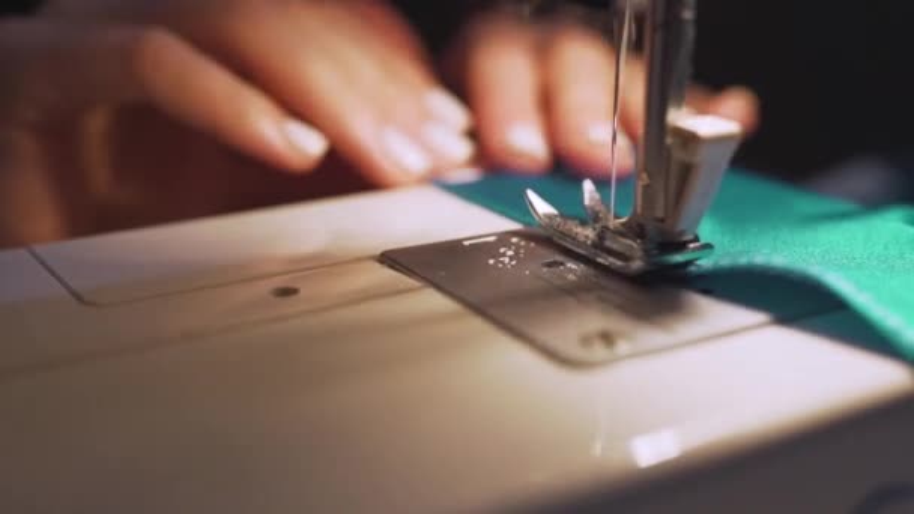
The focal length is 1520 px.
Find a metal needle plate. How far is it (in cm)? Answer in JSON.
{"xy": [568, 296], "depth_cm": 24.3}
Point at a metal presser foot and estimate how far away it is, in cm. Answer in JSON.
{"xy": [614, 238], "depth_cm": 25.6}
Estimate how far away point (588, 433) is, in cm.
20.8
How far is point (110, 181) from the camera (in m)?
0.349
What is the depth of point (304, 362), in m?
0.227
